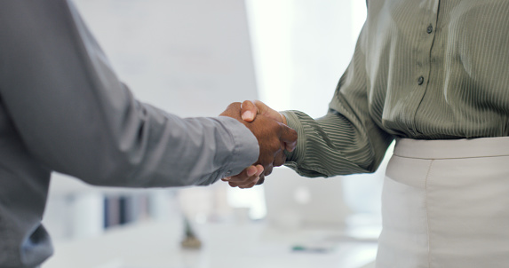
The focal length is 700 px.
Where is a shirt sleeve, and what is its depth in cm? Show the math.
Pixel: (340, 129)
Edge pixels: (319, 175), (363, 29)
Span in the image = sqrt((363 - 319)^2 + (175 - 29)^2) = 152 px
True span ≈ 25.4 cm
Distance = focal length * true span / span in the image = 700 * 25.4 / 152 = 117.0 cm
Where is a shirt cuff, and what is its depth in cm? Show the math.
Pixel: (241, 146)
Edge pixels: (235, 119), (242, 170)
Span in the image = sqrt((242 - 235)^2 + (170 - 119)^2) = 51 px
True span ≈ 7.3 cm
Distance = focal length * true span / span in the image = 700 * 7.3 / 51 = 100.2 cm
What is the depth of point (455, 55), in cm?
103.0
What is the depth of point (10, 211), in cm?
79.2
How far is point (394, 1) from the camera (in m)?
1.112
